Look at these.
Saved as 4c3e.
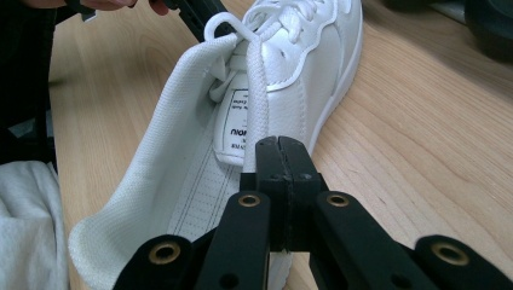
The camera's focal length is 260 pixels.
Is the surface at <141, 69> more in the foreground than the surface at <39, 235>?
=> no
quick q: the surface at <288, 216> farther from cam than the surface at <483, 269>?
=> yes
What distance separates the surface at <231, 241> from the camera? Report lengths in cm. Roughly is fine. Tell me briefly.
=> Maybe 6 centimetres.
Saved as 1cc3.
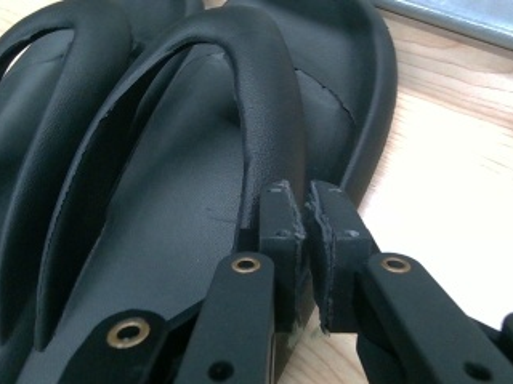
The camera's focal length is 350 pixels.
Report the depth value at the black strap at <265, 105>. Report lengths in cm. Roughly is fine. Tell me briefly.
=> About 11 centimetres.
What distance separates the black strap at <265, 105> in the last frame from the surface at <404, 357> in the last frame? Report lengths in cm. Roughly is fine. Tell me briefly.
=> Estimated: 8 centimetres.
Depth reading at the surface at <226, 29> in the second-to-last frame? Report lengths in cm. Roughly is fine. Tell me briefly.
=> It's roughly 18 centimetres from the lens.
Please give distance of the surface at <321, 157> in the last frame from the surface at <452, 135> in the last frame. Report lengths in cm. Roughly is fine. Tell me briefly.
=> Close to 6 centimetres.
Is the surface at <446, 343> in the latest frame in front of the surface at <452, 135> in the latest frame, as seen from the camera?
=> yes
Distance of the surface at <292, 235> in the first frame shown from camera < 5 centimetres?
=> no
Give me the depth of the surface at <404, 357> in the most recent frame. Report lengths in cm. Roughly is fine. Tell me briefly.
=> 5 centimetres from the camera.
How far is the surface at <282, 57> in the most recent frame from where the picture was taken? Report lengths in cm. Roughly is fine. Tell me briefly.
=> I'd estimate 12 centimetres.
